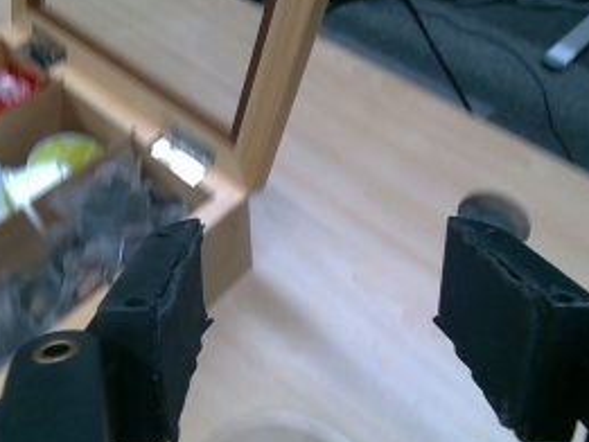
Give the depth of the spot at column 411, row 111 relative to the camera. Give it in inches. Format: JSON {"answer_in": 15.9}
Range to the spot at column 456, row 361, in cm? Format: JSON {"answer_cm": 28.3}
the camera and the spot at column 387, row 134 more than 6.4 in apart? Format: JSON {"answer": true}
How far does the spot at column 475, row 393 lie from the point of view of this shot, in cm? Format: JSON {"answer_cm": 27.3}
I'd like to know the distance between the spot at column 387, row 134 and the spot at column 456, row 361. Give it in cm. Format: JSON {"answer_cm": 18.4}
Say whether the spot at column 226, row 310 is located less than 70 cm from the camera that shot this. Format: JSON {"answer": true}
